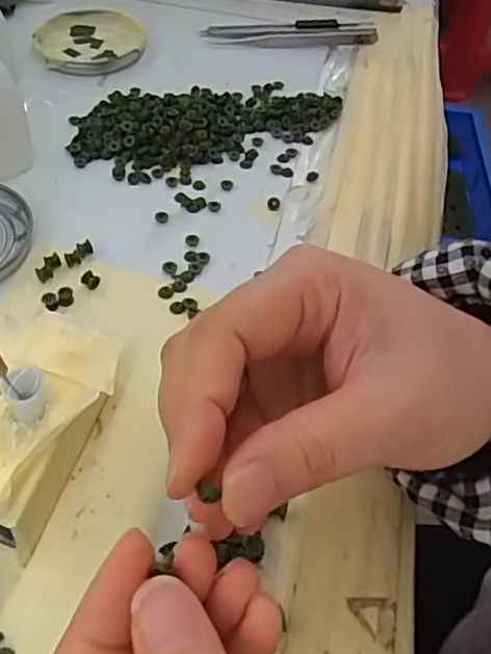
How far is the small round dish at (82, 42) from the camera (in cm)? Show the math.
Opposite edges: (33, 45), (146, 40)
Real size ≈ 8.3 cm
Apparent size = sqrt((146 - 33)^2 + (45 - 40)^2) = 113 px
Focal length ≈ 640 px
Distance from the camera = focal length * real size / apparent size = 640 * 8.3 / 113 = 47.0 cm
